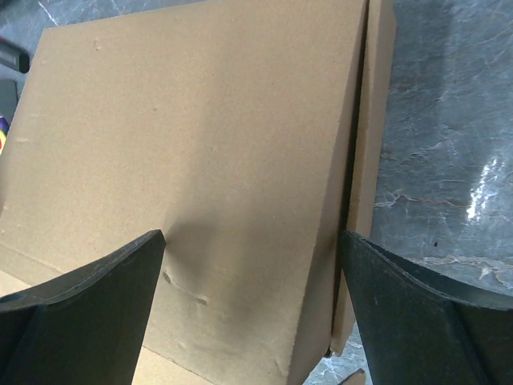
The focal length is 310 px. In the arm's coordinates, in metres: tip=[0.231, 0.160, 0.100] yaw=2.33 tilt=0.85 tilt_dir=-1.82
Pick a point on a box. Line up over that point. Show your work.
Box: pixel (200, 122)
Spot straight below the gripper: (251, 237)
Error right in the image ≈ -0.030 m
Error up in the image ≈ 0.054 m
Image right, in the arm's axes = (cos(yaw), sin(yaw)) = (cos(2.33), sin(2.33)) = (-0.688, 0.725)
Image up, in the arm's axes = (-sin(yaw), cos(yaw)) = (-0.725, -0.688)
Move = error right × image right + error up × image up = -0.030 × (-0.688, 0.725) + 0.054 × (-0.725, -0.688) = (-0.019, -0.059) m
Goal = tip + move = (0.231, 0.160) + (-0.019, -0.059) = (0.212, 0.101) m
Distance to move = √((-0.019)² + (-0.059)²) = 0.062 m
Lined up before moving (within 0.02 m)? 0.062 ≥ 0.02, so no
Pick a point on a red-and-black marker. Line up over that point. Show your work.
Red-and-black marker: pixel (13, 58)
Spot straight below the gripper: (251, 237)
Error right in the image ≈ -0.372 m
Error up in the image ≈ 0.143 m
Image right, in the arm's axes = (cos(yaw), sin(yaw)) = (cos(2.33), sin(2.33)) = (-0.688, 0.725)
Image up, in the arm's axes = (-sin(yaw), cos(yaw)) = (-0.725, -0.688)
Move = error right × image right + error up × image up = -0.372 × (-0.688, 0.725) + 0.143 × (-0.725, -0.688) = (0.152, -0.368) m
Goal = tip + move = (0.231, 0.160) + (0.152, -0.368) = (0.383, -0.208) m
Distance to move = √(0.152² + (-0.368)²) = 0.398 m
Lined up before moving (within 0.02 m)? 0.398 ≥ 0.02, so no
